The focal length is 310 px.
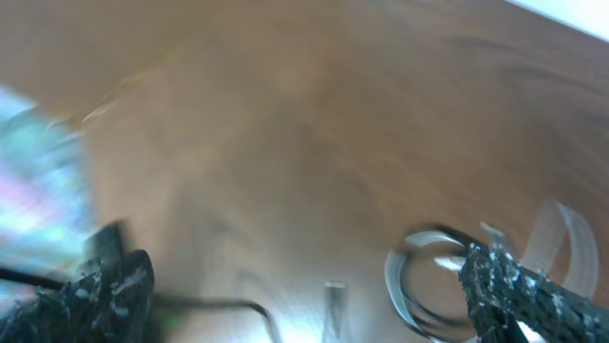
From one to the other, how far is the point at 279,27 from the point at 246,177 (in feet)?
1.122

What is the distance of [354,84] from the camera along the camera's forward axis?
51.0 cm

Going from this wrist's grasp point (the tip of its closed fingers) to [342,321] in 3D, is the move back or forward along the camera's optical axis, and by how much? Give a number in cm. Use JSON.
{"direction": "forward", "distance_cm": 27.7}

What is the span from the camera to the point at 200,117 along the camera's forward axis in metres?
0.625

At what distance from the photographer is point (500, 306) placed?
7.7 centimetres

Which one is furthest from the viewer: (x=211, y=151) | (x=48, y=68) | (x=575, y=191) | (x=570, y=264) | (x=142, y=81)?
(x=142, y=81)

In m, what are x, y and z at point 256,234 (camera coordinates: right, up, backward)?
(-0.068, -0.098, -0.466)

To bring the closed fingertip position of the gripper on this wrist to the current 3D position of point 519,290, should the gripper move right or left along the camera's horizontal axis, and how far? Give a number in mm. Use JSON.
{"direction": "right", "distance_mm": 53}

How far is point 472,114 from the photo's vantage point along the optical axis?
414 millimetres

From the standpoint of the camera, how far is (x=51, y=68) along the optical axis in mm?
661

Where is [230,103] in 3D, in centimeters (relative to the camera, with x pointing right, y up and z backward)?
(-14.0, 13.1, -60.8)

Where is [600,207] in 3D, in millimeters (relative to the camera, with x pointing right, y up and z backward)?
(314, -39, -321)

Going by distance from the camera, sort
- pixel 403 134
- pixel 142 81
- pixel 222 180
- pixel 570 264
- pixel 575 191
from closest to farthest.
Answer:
pixel 570 264 → pixel 575 191 → pixel 403 134 → pixel 222 180 → pixel 142 81

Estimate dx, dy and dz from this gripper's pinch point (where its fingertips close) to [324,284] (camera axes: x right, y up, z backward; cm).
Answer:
(2.9, -11.3, -30.3)

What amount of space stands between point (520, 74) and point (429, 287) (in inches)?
12.05

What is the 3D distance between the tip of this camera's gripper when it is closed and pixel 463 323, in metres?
0.315

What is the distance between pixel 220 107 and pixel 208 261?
0.300 m

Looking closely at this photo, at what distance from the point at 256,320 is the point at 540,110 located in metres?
0.454

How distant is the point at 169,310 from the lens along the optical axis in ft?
1.545

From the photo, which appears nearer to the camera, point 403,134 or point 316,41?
point 403,134

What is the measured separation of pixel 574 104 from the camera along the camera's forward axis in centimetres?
37.0

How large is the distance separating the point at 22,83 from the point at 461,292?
0.897 m

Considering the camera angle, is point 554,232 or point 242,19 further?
point 242,19

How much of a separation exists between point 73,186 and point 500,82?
105.5cm

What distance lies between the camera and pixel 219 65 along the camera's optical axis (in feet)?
2.203

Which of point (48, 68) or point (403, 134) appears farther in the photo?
point (48, 68)

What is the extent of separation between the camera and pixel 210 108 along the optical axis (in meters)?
0.624
